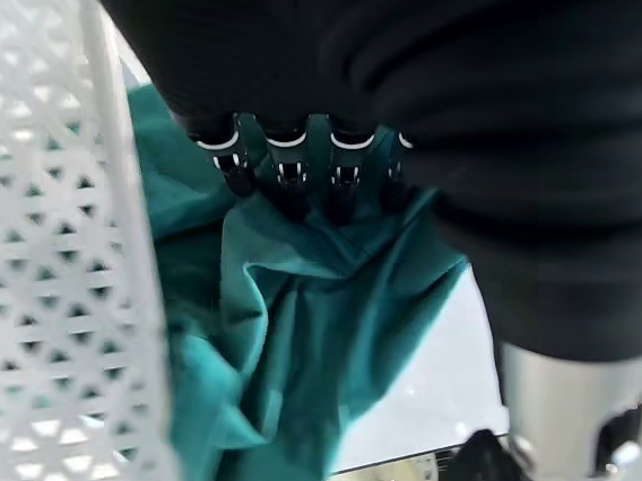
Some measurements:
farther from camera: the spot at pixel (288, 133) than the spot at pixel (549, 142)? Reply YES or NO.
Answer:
YES
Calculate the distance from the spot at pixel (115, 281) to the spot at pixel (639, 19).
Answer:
Around 7.3 inches
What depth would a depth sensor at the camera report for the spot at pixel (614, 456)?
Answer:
Around 4.1 inches
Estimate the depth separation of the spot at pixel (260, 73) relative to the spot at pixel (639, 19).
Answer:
Around 1.3 inches
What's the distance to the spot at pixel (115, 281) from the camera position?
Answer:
Around 6.5 inches
